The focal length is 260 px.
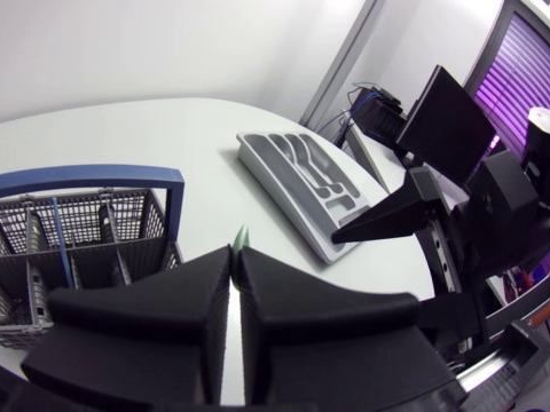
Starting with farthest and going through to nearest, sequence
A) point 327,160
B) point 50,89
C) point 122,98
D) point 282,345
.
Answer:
point 327,160 > point 122,98 > point 50,89 > point 282,345

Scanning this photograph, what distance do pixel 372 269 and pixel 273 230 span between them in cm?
26.6

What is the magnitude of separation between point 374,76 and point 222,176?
1.774 m

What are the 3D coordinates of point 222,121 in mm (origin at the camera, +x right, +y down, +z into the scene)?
(-148, -244, 714)

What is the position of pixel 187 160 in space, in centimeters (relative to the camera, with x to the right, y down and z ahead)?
(-18.8, -9.7, 53.0)

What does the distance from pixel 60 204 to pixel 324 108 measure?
90.7 cm

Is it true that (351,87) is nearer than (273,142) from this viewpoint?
No

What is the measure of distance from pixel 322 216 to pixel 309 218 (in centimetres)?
3.3

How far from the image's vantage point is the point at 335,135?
1.547m

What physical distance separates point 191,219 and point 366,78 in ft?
5.866

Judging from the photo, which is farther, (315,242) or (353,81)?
(353,81)

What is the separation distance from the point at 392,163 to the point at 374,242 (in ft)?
2.341

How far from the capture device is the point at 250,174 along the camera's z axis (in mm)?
598

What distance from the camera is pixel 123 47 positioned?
0.469 metres

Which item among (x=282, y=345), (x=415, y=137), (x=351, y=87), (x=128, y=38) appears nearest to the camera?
(x=282, y=345)

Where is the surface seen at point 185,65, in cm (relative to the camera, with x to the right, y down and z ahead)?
(-25.6, -41.7, 65.5)

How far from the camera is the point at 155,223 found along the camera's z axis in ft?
0.950

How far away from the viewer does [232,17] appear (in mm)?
623

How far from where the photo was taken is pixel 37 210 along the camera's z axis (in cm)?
20.0

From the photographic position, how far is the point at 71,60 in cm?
38.5

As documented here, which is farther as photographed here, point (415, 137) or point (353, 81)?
point (353, 81)

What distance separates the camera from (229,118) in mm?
750

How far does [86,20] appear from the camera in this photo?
341 millimetres
